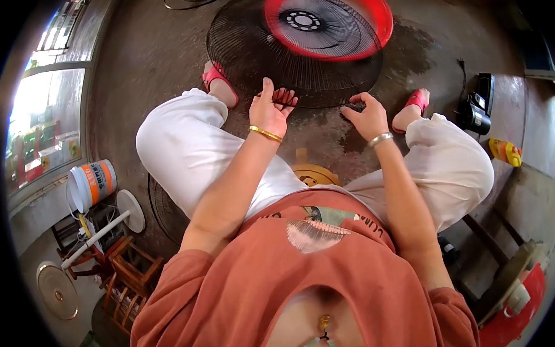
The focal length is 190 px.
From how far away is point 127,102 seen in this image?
2.477 ft

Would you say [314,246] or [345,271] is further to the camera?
[314,246]

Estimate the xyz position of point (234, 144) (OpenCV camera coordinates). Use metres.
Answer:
(-0.098, -0.065, 0.414)

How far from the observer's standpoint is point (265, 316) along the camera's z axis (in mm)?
143

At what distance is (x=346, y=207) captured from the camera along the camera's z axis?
0.305 m

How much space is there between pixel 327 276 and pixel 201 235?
0.227 meters

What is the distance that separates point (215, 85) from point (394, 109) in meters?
0.686

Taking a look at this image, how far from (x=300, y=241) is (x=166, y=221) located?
1018mm

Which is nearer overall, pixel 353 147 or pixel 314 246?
pixel 314 246

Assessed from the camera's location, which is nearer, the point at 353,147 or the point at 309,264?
the point at 309,264

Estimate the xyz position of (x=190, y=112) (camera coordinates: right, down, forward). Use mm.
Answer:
(-183, -128, 351)

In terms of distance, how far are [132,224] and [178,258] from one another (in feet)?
3.852

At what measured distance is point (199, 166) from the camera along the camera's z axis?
0.326 meters

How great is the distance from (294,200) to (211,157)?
0.586 feet

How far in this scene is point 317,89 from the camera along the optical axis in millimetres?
632

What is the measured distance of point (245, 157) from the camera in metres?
0.319

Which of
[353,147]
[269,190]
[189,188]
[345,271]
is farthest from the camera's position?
[353,147]

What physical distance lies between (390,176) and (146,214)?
4.228ft

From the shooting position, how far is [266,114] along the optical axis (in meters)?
0.321

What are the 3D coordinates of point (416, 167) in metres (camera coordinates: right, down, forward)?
(0.314, -0.015, 0.342)

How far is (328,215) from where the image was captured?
28.6 centimetres

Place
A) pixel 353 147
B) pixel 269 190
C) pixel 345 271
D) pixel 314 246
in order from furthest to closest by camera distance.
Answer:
pixel 353 147 → pixel 269 190 → pixel 314 246 → pixel 345 271

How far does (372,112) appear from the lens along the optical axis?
319 millimetres
